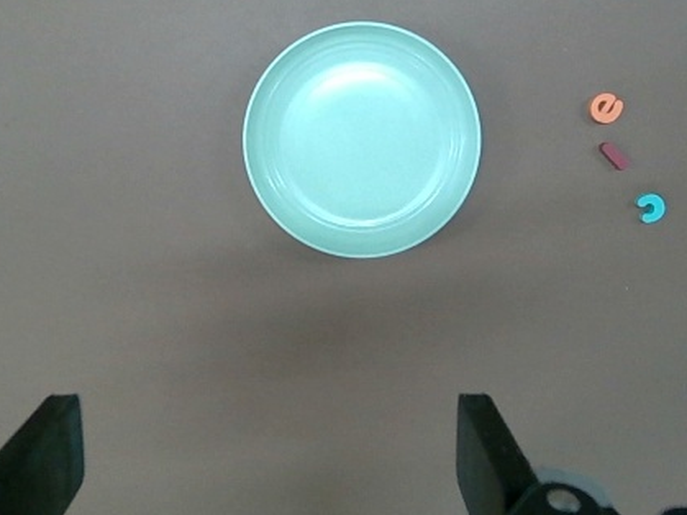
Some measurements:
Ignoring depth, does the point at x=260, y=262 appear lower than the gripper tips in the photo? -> no
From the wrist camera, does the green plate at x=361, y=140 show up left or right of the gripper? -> right
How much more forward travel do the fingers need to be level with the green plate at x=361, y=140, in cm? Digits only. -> 38.8
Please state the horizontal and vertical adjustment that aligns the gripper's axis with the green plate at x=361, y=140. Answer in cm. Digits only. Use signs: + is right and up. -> 5.2, 5.2
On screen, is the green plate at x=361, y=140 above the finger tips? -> yes
